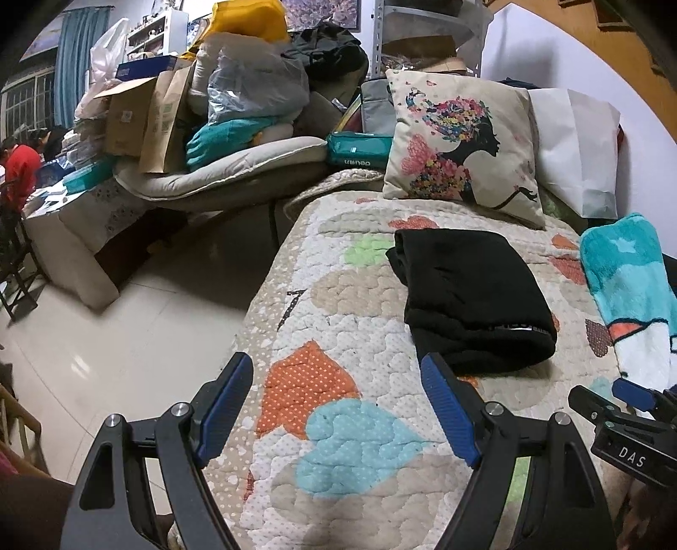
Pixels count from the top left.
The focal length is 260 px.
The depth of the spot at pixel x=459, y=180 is 448 mm.
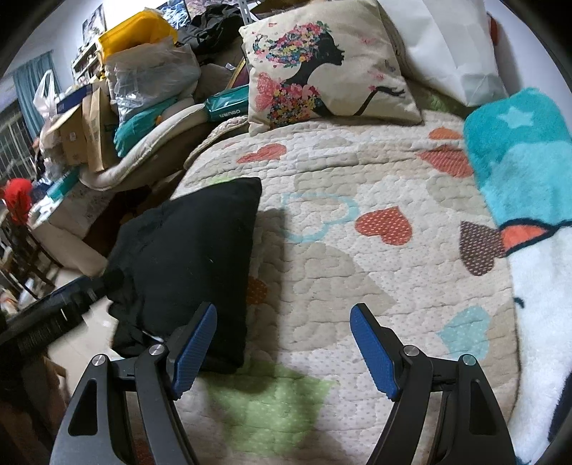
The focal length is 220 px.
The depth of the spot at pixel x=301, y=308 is 184 mm.
